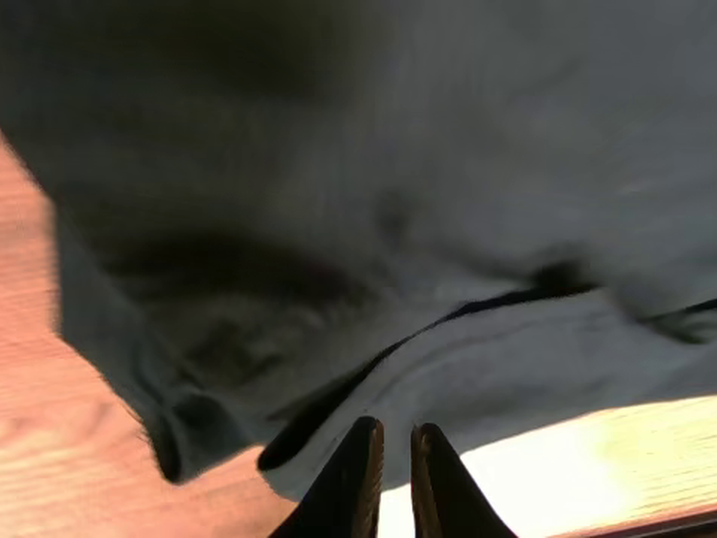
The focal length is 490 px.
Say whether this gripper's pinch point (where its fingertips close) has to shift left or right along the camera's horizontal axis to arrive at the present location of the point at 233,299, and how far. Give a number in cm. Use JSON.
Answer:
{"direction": "left", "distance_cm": 6.0}

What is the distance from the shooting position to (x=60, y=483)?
267mm

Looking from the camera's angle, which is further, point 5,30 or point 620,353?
point 620,353

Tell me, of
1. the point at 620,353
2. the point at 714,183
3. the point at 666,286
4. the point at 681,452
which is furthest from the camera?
the point at 681,452

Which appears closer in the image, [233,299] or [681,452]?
[233,299]

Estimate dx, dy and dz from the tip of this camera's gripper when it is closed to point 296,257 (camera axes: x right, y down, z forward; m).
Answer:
(-0.033, -0.039, 0.109)

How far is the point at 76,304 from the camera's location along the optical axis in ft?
0.689

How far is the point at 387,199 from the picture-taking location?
19.2cm

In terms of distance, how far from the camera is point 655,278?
0.219 metres

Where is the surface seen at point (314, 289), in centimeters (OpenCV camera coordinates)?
(-1.9, 0.9, 21.3)

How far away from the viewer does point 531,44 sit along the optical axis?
164 millimetres

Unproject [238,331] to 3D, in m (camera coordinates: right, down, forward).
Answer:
(-0.053, 0.028, 0.221)

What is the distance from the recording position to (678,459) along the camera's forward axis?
0.296 meters

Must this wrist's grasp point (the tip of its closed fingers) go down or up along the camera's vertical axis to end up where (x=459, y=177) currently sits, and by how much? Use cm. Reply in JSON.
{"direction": "up", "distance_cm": 7.0}

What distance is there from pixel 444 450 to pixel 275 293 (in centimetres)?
14.7

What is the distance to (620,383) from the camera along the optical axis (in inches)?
9.96

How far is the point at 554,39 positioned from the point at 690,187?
0.303ft

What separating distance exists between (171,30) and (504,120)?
0.117m

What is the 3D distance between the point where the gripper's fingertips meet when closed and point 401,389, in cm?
15.3

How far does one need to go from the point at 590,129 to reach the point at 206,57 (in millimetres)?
141

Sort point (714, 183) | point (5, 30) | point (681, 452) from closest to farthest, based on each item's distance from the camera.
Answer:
point (5, 30), point (714, 183), point (681, 452)

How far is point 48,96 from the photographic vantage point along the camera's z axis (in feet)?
0.549

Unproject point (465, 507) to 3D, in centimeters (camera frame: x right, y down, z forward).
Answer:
(1.3, 3.0, 6.0)

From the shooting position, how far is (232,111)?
172 mm

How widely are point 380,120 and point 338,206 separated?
37 millimetres

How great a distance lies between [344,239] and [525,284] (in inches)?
3.37

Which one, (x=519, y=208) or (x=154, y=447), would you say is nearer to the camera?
(x=519, y=208)
